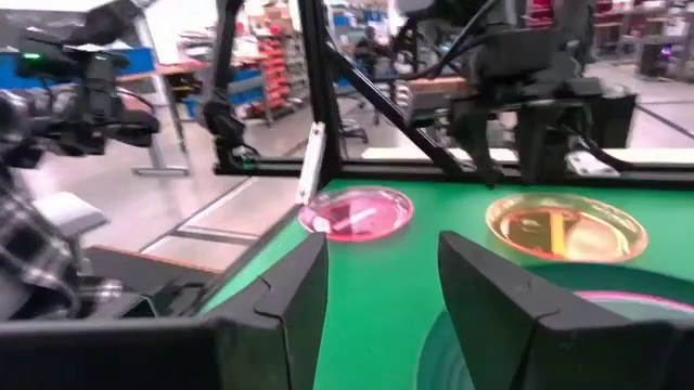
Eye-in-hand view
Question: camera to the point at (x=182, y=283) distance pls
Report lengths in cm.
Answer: 35.1

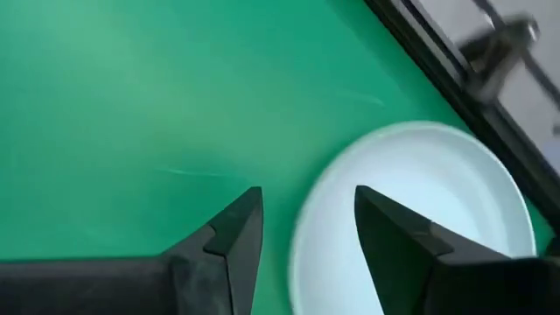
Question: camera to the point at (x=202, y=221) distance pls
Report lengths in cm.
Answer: 17.1

